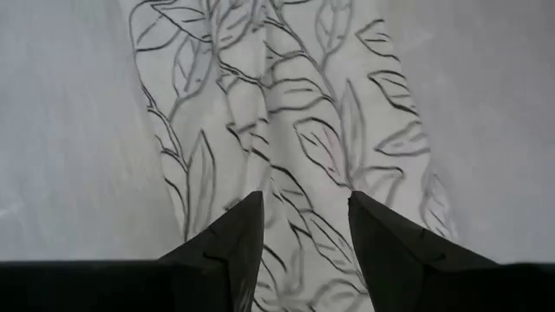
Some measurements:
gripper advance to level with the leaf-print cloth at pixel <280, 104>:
3.1in
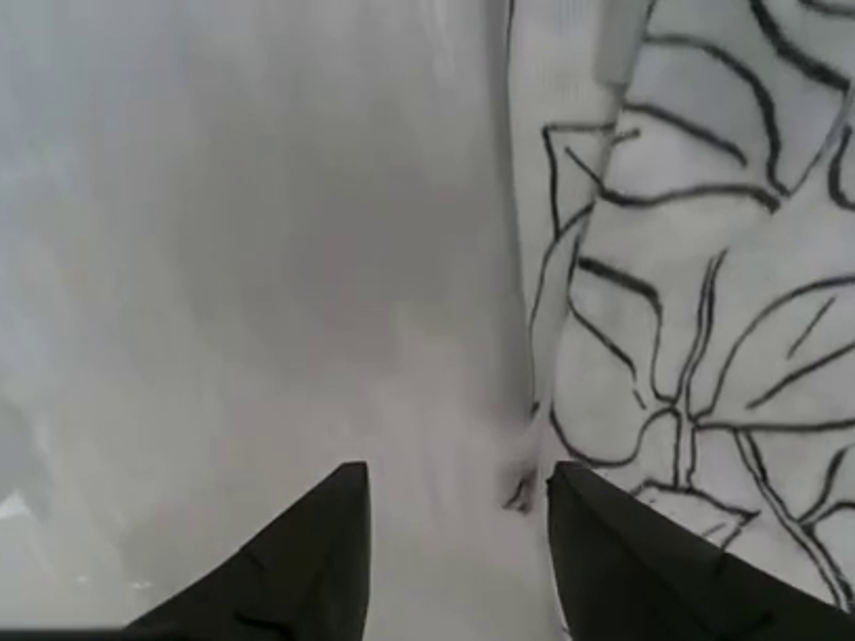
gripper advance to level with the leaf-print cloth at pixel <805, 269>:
0.4in
